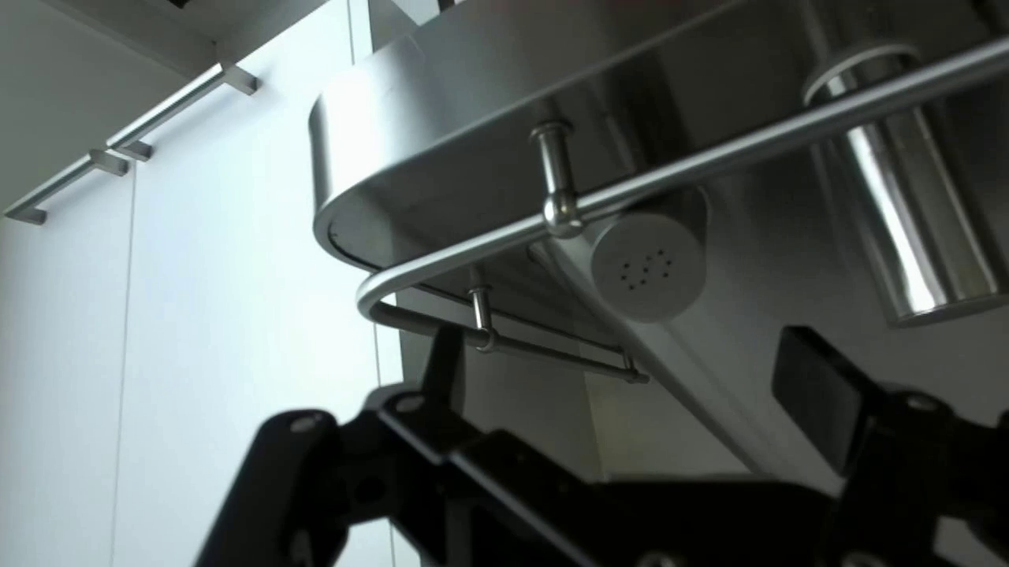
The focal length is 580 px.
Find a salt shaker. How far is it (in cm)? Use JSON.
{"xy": [648, 271], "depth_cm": 18.7}
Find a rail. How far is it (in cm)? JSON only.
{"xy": [787, 133], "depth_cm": 15.3}
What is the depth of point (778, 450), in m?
0.26
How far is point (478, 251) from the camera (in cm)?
19.7
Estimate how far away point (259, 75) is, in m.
0.54
